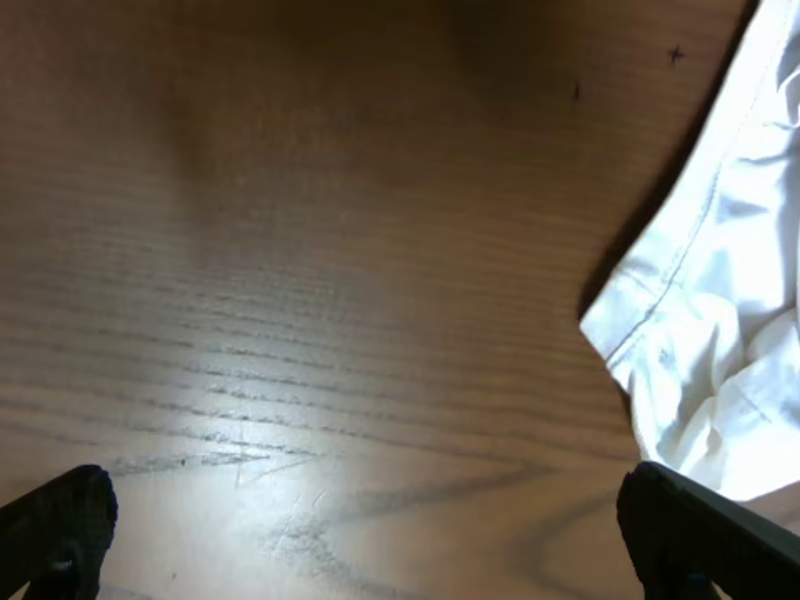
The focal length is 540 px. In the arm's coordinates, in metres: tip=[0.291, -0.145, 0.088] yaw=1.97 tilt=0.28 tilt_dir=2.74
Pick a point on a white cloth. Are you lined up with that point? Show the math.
White cloth: at (740, 324)
Spot straight below the gripper: (308, 326)
Offset right in the image: about 0.164 m
Offset up in the image: about -0.003 m
Image right, in the arm's axes = (cos(yaw), sin(yaw)) = (cos(1.97), sin(1.97)) = (-0.389, 0.921)
Image up, in the arm's axes = (-sin(yaw), cos(yaw)) = (-0.921, -0.389)
Move = offset right * image right + offset up * image up = 0.164 * (-0.389, 0.921) + (-0.003) * (-0.921, -0.389) = (-0.061, 0.152) m
Goal = tip + move = (0.291, -0.145) + (-0.061, 0.152) = (0.230, 0.007) m
Distance to move = sqrt((-0.061)^2 + 0.152^2) = 0.164 m
Lined up (within 0.02 m)? 0.164 >= 0.02, so no
